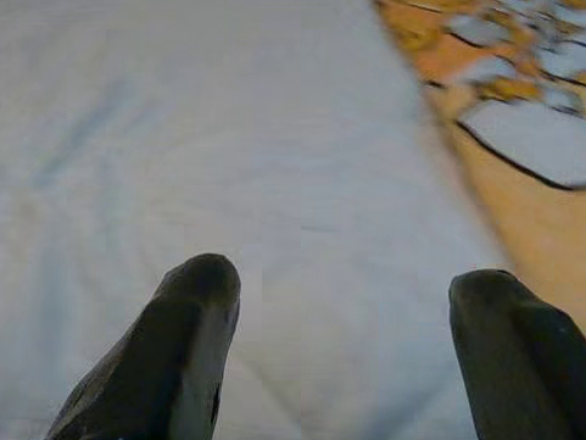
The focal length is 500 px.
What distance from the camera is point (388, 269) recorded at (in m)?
0.310

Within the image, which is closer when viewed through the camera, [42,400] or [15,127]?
[42,400]

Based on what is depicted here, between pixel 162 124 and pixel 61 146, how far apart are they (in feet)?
0.308

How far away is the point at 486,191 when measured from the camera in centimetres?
35.8

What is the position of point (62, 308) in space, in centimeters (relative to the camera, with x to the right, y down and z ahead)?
(-14.4, 5.6, 31.2)

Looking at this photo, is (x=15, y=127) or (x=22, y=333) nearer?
(x=22, y=333)

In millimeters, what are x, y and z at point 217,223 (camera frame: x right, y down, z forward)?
(-54, 3, 360)

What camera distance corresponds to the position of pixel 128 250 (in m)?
0.346

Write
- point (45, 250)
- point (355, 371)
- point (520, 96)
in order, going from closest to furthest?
point (355, 371) < point (45, 250) < point (520, 96)

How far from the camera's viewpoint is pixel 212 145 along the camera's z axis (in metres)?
0.448

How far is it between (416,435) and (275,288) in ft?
0.380

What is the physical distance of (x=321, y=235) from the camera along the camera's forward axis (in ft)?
1.114

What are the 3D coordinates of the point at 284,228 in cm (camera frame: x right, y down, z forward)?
(-0.6, 0.6, 34.9)

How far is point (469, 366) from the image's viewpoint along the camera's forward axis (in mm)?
92

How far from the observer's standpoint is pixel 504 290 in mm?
87

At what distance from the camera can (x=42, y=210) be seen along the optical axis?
390 mm

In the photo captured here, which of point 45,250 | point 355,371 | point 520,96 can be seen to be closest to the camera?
point 355,371

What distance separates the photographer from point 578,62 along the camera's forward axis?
491 millimetres

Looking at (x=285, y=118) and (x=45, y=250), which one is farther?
(x=285, y=118)

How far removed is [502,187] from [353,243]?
0.402 feet

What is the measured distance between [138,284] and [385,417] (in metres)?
0.173

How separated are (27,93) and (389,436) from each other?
1.768 ft

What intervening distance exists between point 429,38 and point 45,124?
0.422 metres
